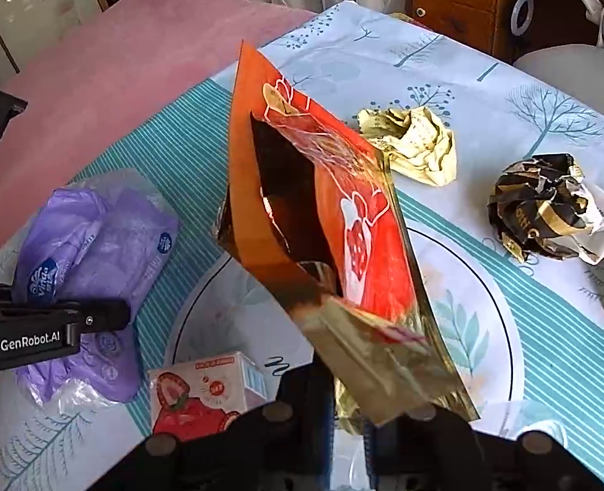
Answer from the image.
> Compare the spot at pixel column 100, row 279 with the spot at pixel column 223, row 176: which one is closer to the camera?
The spot at pixel column 100, row 279
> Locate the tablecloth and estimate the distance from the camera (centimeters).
column 562, row 307, 17.8 cm
